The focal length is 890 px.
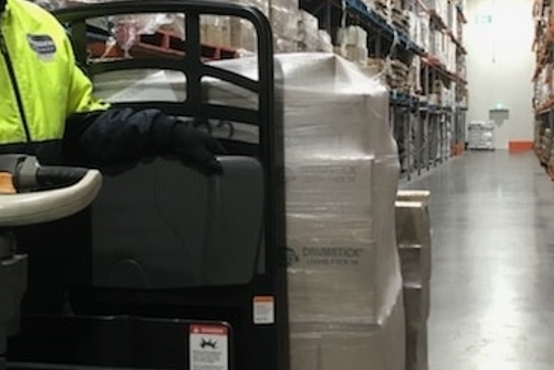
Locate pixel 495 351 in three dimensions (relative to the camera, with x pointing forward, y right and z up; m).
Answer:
(5.11, 1.21, -0.92)

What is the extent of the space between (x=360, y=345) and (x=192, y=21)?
0.86 m

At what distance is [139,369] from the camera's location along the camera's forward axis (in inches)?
70.3

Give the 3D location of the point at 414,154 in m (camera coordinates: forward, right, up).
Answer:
(17.25, 2.58, 0.58)

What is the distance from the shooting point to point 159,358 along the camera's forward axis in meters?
1.92

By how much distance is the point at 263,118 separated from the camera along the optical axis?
2.03 m

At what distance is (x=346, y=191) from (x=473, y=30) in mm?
30425

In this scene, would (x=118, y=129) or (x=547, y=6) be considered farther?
(x=547, y=6)

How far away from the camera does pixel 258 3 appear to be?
6432 millimetres

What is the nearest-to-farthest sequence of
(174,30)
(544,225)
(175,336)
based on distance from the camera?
(175,336) → (174,30) → (544,225)

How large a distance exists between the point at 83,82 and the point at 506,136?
99.4 ft

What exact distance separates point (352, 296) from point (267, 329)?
10.6 inches

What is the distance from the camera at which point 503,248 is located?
8.66 metres

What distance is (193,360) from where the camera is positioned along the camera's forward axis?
191cm

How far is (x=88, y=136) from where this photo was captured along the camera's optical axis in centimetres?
205

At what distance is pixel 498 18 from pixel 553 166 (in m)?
15.4

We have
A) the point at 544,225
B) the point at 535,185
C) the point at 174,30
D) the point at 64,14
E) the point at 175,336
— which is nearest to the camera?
the point at 175,336

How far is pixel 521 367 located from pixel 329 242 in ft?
9.79

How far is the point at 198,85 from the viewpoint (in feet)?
6.92

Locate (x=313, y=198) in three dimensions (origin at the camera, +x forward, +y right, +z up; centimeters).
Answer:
(216, 8, -3)

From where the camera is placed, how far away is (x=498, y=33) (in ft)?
101

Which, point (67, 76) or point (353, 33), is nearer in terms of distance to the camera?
point (67, 76)

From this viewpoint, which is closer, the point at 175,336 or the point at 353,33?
the point at 175,336
